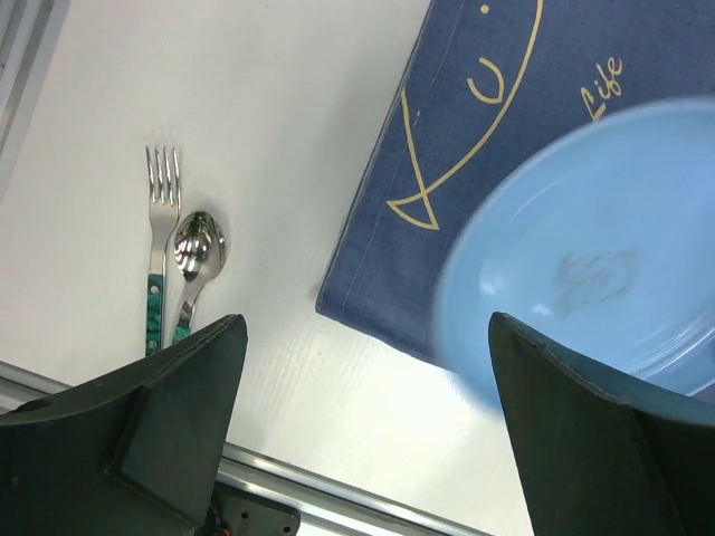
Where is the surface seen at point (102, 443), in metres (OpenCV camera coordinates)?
(-0.042, 0.029, 0.070)

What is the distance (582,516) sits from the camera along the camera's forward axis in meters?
0.085

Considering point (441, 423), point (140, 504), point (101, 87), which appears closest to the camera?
point (140, 504)

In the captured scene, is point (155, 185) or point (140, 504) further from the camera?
point (155, 185)

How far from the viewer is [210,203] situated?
1.161ft

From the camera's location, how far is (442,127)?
0.356 meters

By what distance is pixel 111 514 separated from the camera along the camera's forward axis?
0.075m

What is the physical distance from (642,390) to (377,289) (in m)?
0.289

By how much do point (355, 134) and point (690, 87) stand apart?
29.0 cm

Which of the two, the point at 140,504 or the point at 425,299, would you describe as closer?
the point at 140,504

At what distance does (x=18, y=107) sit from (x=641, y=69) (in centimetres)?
50.2

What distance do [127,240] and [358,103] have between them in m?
0.217

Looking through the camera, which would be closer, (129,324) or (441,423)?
(129,324)

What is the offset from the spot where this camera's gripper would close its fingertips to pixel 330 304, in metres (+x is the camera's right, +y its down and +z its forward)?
(-0.028, 0.010, 0.213)

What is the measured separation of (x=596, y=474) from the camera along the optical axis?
7.9cm

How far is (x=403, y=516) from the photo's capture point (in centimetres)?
40.6

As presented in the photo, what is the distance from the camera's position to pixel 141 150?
34.3 cm

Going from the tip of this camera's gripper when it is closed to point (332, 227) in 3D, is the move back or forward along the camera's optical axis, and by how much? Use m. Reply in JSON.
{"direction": "forward", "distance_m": 0.214}

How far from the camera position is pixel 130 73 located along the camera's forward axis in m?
0.335

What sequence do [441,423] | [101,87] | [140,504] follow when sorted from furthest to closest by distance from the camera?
[441,423] > [101,87] > [140,504]

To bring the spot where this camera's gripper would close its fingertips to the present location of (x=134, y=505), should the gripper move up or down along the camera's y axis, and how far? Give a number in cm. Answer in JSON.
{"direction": "down", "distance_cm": 2.5}

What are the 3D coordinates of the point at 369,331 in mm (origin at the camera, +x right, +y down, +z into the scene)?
(5, 53, 368)

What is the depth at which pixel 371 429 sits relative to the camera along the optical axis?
391 mm

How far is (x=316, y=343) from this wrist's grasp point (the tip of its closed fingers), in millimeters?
235

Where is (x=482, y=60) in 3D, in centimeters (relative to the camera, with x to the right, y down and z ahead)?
(9.6, -16.8, 35.1)

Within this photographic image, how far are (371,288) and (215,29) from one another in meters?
0.239

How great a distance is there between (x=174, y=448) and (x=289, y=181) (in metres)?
0.283
